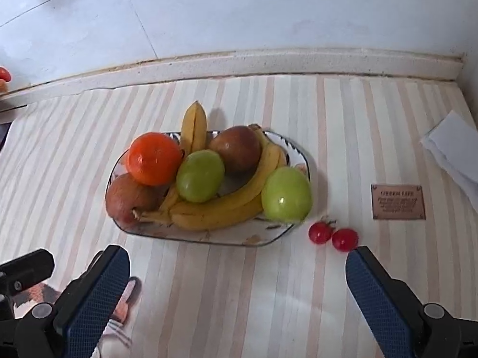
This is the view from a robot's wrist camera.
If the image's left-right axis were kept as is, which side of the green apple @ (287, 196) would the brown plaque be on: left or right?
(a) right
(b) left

(a) right

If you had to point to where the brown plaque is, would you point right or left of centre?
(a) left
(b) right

(b) right

